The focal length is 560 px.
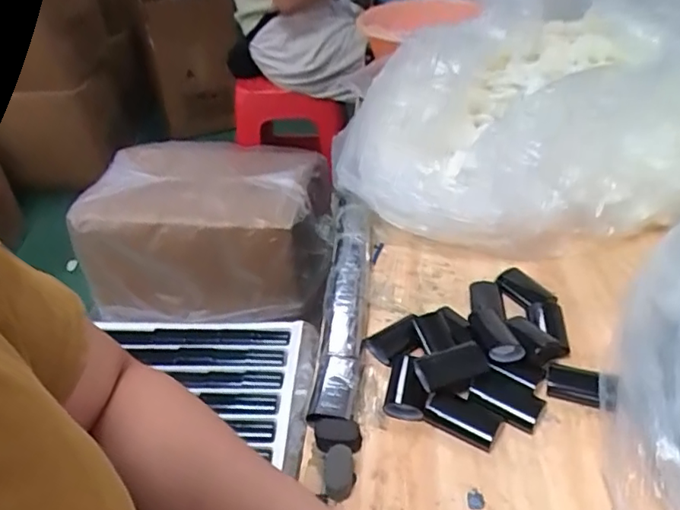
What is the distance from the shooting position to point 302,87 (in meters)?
1.644

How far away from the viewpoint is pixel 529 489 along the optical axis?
1.391 feet

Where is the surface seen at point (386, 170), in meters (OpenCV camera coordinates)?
(0.058, -0.105, 0.694)

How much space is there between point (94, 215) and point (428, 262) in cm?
100.4

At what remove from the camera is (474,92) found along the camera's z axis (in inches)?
33.52

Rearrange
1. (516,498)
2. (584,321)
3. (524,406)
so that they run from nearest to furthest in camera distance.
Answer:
(516,498) → (524,406) → (584,321)

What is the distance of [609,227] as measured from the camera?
656 mm

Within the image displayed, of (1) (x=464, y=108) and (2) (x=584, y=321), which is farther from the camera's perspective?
(1) (x=464, y=108)

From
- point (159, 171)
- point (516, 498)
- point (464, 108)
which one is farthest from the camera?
point (159, 171)

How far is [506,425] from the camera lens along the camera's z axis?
462 millimetres

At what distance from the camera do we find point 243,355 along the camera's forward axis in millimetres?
912

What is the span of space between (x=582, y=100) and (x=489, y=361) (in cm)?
32.2

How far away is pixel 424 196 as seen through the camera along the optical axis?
61.4 cm

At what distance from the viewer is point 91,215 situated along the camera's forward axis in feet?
4.489

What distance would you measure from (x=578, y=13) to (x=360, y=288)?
2.904 feet

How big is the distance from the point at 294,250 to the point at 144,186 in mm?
431

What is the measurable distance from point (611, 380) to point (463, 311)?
0.522ft

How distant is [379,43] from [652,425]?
2.999ft

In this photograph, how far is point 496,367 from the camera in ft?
1.632

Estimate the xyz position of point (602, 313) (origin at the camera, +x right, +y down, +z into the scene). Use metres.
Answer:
(0.260, 0.058, 0.558)

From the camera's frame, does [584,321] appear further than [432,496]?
Yes

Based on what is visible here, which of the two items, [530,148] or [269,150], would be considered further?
[269,150]

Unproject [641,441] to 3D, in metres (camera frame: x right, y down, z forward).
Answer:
(0.215, 0.133, 0.401)
